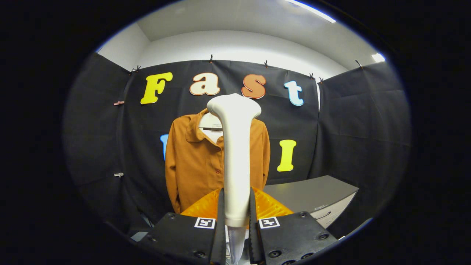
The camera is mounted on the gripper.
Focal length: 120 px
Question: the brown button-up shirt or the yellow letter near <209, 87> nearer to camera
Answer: The brown button-up shirt

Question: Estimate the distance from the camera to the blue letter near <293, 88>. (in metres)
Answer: 0.912 m

